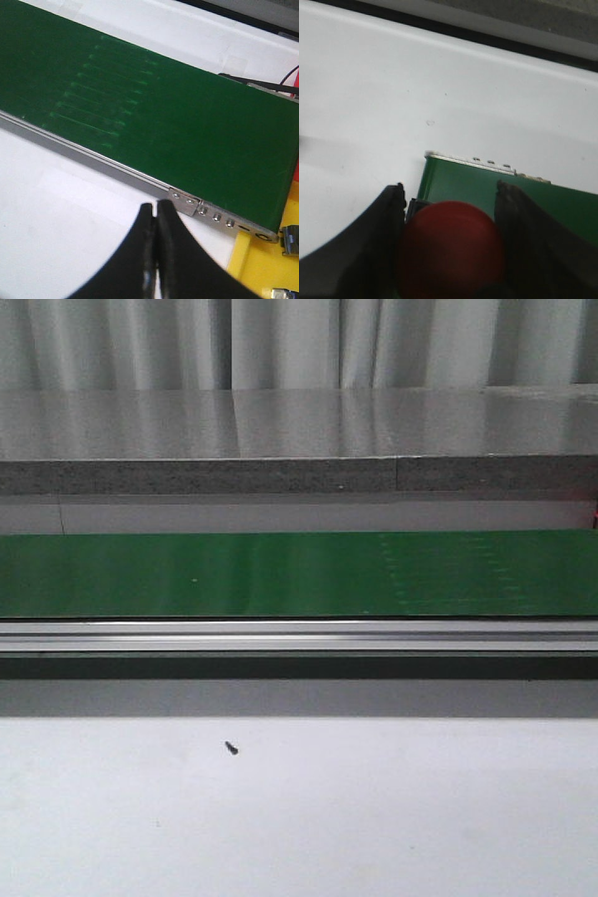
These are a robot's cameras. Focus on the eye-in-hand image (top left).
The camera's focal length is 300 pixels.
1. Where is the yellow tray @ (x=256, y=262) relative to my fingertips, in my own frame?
4 inches to the right, 7 inches down and 7 inches forward.
